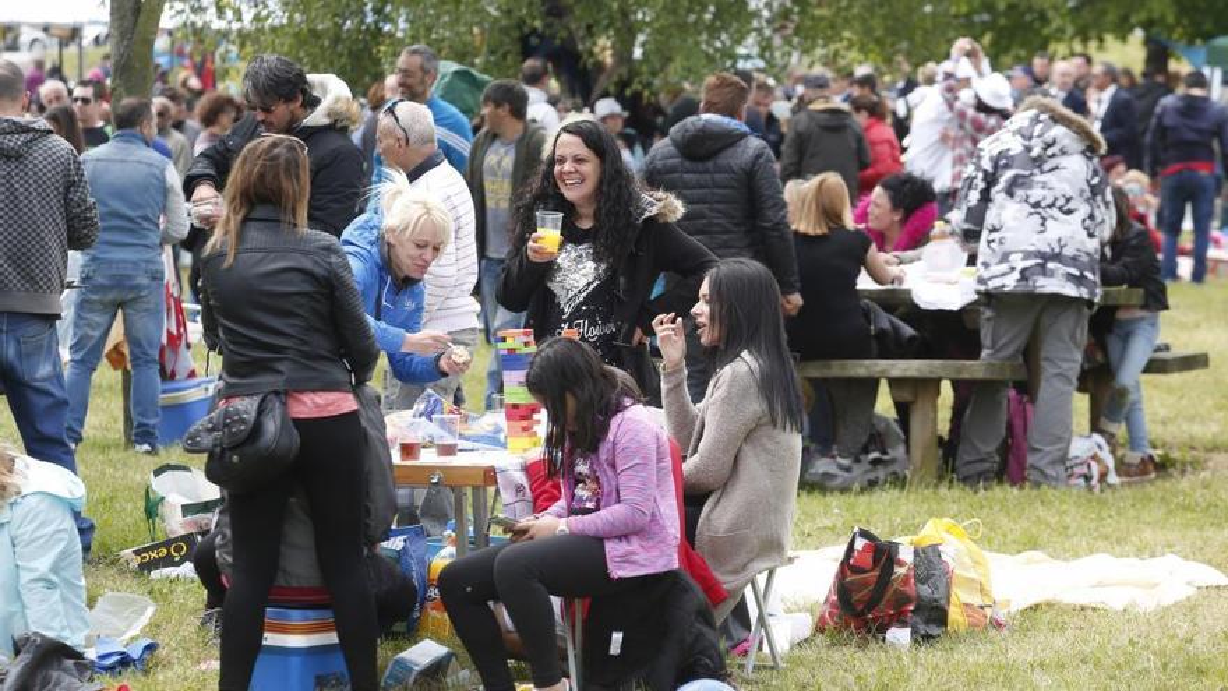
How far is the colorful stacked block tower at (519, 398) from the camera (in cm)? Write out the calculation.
Endpoints: (515, 330), (523, 452)
Real size ≈ 38.0 cm
Size in the image = √((523 − 515)² + (452 − 330)²) = 122 px
Focal length ≈ 3240 px
Distance = focal length × real size ÷ size in the image = 3240 × 38.0 ÷ 122 = 1009.2 cm
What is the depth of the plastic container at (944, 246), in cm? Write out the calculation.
Endpoints: (942, 220), (942, 271)
Real size ≈ 26.8 cm
Size in the image = 271 − 220 = 51 px
Distance = focal length × real size ÷ size in the image = 3240 × 26.8 ÷ 51 = 1702.6 cm
